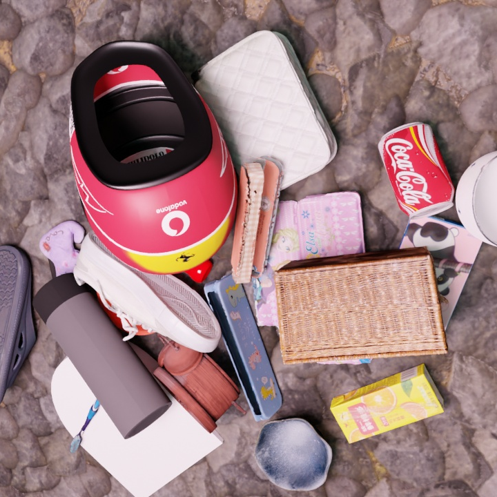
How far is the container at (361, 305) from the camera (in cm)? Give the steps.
Edge pixels: (277, 314), (439, 299)
Real span parallel to the image plane ≈ 19.7 cm
Apparent span = √((439 − 277)² + (314 − 299)²) = 163 px
Focal length ≈ 630 px
Distance = focal length × real span / apparent span = 630 × 19.7 / 163 = 76.1 cm
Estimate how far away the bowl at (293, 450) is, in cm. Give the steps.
Edge pixels: (254, 454), (332, 454)
Real span parallel to the image plane ≈ 11.1 cm
Apparent span = 332 − 254 = 78 px
Distance = focal length × real span / apparent span = 630 × 11.1 / 78 = 89.7 cm
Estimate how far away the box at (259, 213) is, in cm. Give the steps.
Edge pixels: (261, 159), (248, 282)
Real span parallel to the image plane ≈ 16.2 cm
Apparent span = √((261 − 248)² + (282 − 159)²) = 124 px
Distance = focal length × real span / apparent span = 630 × 16.2 / 124 = 82.3 cm
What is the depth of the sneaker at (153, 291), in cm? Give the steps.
Edge pixels: (73, 271), (219, 341)
Real span parallel to the image plane ≈ 22.6 cm
Apparent span = √((219 − 73)² + (341 − 271)²) = 162 px
Distance = focal length × real span / apparent span = 630 × 22.6 / 162 = 87.9 cm
